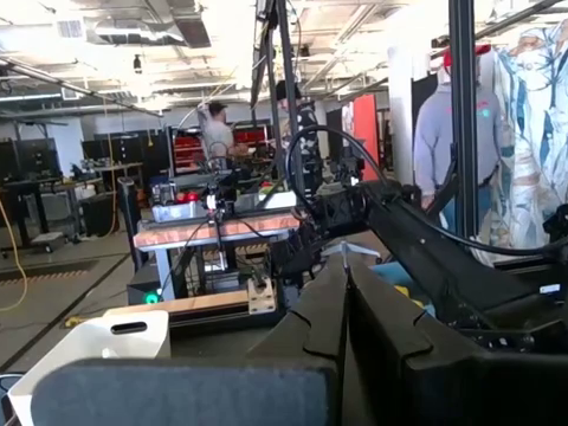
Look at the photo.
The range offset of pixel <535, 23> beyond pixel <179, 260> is 1.03 m.
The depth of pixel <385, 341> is 0.07 m.
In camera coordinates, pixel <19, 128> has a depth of 5.36 m.
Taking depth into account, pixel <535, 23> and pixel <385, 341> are 3.95 m apart.
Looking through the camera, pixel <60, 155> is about 5.44 m away.
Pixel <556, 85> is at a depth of 2.45 m.
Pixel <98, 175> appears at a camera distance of 5.52 m.
